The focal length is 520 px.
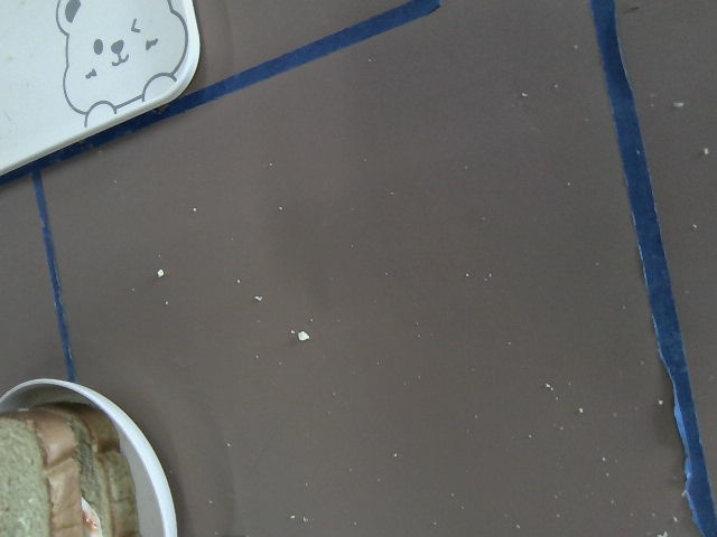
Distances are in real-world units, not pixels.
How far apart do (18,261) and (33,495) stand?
183 millimetres

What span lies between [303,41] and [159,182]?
13.5 cm

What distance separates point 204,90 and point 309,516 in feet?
0.898

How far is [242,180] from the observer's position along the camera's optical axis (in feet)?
1.057

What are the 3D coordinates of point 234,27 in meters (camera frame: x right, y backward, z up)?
(-0.077, -0.318, 0.148)

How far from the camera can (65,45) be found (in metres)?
0.374

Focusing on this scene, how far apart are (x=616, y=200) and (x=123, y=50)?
0.323 meters

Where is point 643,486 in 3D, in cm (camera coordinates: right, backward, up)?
(13.2, -24.1, -10.3)

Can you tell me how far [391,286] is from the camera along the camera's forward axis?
28.6 cm

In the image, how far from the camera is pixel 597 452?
0.248 metres

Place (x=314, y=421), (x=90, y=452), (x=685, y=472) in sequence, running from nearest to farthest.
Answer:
1. (x=685, y=472)
2. (x=314, y=421)
3. (x=90, y=452)

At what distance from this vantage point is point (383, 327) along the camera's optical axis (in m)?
0.289

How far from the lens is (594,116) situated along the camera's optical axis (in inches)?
9.51

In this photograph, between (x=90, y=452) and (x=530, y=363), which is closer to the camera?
(x=530, y=363)

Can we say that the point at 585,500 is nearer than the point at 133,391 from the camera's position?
Yes

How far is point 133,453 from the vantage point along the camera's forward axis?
37.0cm

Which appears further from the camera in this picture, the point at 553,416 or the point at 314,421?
the point at 314,421

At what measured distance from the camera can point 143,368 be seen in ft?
1.193

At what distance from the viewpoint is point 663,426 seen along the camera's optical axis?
0.776 ft

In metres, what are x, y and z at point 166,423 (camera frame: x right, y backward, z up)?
(-0.134, -0.358, -0.109)

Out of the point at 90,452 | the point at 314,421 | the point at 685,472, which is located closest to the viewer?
the point at 685,472

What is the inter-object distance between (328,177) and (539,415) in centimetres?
17.0

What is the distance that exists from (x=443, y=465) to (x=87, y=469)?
9.36 inches
